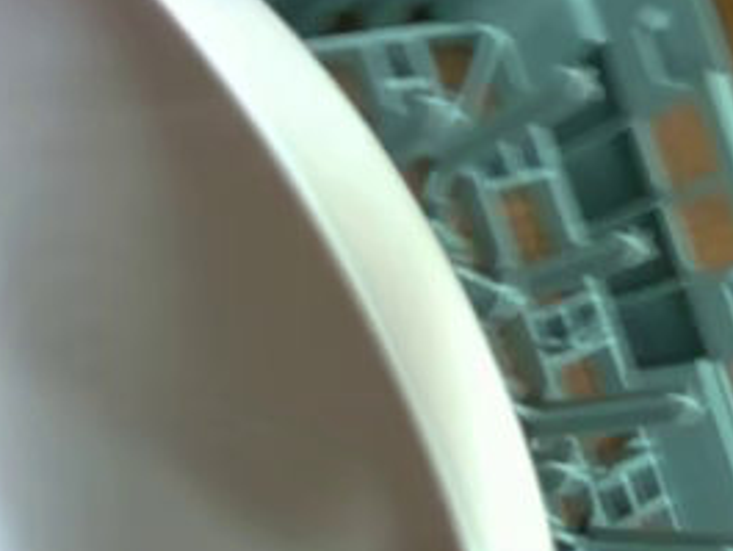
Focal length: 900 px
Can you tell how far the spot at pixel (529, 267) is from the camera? 0.354 metres
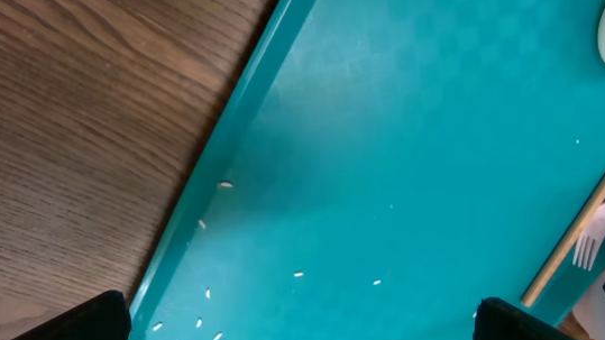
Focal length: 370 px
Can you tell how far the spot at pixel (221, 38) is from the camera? 0.174 metres
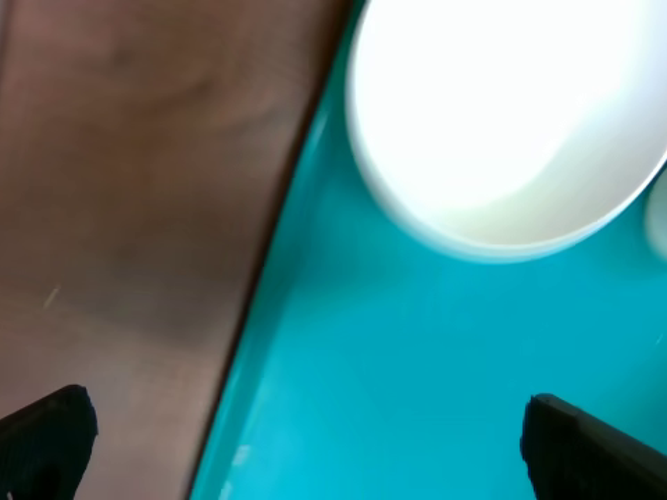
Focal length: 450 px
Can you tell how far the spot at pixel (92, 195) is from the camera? 0.188 metres
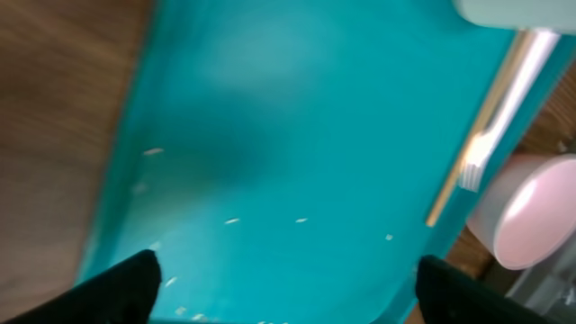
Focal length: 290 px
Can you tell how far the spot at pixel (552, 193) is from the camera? 0.307 metres
